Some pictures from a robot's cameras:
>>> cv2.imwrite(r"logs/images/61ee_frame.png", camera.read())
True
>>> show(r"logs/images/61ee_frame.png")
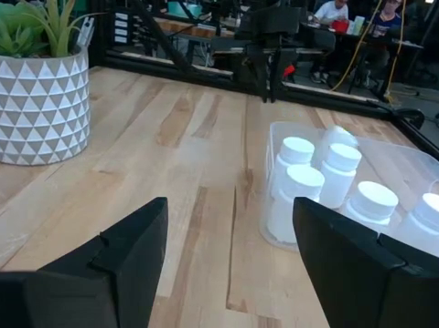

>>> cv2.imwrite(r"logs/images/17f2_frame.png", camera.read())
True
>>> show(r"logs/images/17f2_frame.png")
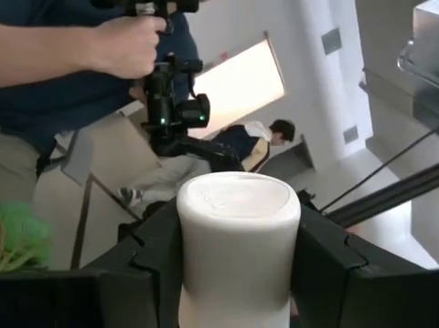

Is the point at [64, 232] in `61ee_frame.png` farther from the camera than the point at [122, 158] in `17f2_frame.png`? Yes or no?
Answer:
No
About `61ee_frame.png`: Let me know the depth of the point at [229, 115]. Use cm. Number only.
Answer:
59.8
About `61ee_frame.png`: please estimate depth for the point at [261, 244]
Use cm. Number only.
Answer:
30.1
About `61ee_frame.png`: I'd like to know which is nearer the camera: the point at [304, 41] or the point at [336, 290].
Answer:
point at [336, 290]
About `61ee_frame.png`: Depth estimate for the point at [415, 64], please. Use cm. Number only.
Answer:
380.6
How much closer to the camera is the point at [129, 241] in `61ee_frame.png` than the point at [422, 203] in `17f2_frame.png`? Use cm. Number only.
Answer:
365.6
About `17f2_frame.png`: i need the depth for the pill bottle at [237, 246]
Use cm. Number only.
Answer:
7.9
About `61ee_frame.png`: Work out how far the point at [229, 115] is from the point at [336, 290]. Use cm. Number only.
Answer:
53.6
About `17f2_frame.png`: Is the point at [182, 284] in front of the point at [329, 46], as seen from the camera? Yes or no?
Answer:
Yes
